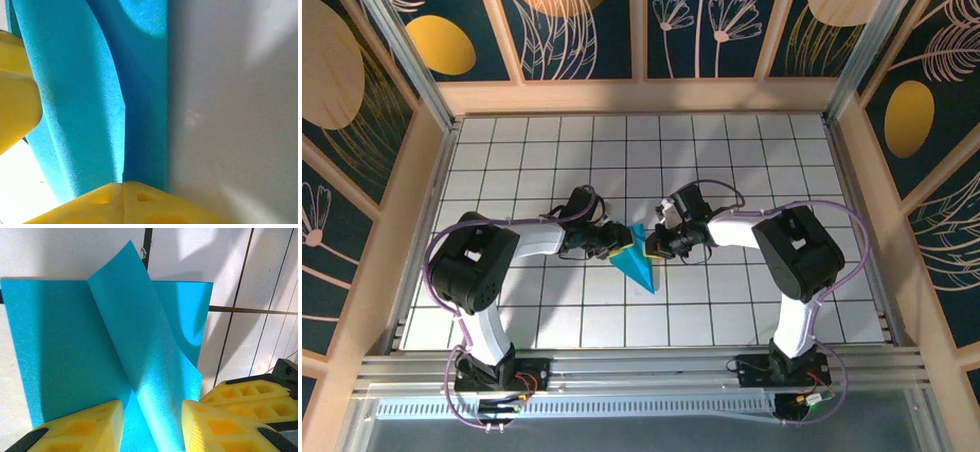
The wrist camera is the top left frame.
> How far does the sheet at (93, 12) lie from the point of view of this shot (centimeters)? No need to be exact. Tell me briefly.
I'd say 9 cm.
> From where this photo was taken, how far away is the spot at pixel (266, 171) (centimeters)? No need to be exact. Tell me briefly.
Depth: 8 cm.
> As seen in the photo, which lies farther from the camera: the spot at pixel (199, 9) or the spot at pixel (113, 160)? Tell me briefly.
The spot at pixel (113, 160) is more distant.
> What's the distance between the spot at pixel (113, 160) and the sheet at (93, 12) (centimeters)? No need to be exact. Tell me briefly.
Close to 5 cm.
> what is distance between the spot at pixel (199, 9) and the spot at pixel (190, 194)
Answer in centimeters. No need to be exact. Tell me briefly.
Roughly 5 cm.
